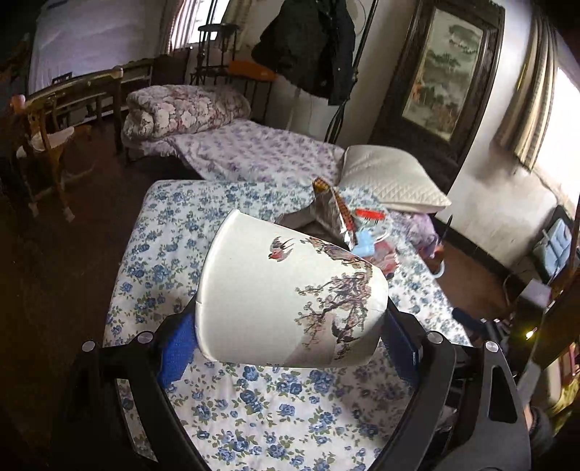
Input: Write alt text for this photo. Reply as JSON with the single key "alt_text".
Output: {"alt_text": "A gripper holds a decorated white object above a cloth-covered table, with a cushioned daybed and a tall framed panel in the room behind."}
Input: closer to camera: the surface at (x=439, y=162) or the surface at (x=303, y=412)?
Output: the surface at (x=303, y=412)
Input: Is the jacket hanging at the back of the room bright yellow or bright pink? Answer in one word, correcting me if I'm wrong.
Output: Black
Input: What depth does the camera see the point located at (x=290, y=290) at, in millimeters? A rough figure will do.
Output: 94 millimeters
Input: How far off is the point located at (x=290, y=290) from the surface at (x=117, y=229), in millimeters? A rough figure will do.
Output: 1181 millimeters
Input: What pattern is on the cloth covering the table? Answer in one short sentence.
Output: It has a blue floral print on a white background.
